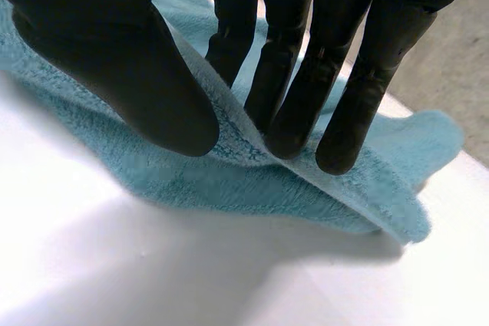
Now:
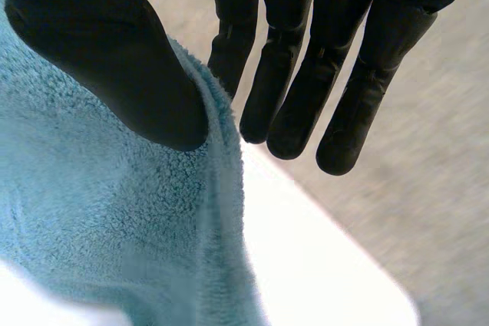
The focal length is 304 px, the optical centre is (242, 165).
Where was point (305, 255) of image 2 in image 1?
out of view
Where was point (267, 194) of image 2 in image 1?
[469, 186]
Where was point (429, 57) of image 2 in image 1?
out of view
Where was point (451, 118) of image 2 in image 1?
out of view
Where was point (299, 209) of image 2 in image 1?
out of view
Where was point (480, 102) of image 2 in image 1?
out of view
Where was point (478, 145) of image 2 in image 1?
out of view
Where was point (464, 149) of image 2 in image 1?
out of view
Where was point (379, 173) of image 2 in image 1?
out of view
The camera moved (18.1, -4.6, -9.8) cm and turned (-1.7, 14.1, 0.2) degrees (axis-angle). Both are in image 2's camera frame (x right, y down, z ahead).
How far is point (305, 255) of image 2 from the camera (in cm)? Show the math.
Same point in image 1: out of view, so can't triangulate
Depth ≈ 58.5 cm
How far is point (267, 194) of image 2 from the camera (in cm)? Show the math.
Same point in image 1: (469, 186)
Lens distortion: small
Without the rotation = (469, 186) rotated by (1.7, -14.1, -0.2) degrees = (369, 174)
Shift in x = 369 − 267 = 102 px
Pixels from centre = 369 − 242 = 127 px
Depth = (focal length × move right − pixels from centre × move ahead) ÷ shift = (304 × 18.1 − 127 × (-9.8)) ÷ 102 = (5502.4 − (-1244.6)) ÷ 102 = 6747 ÷ 102 = 66.1 cm
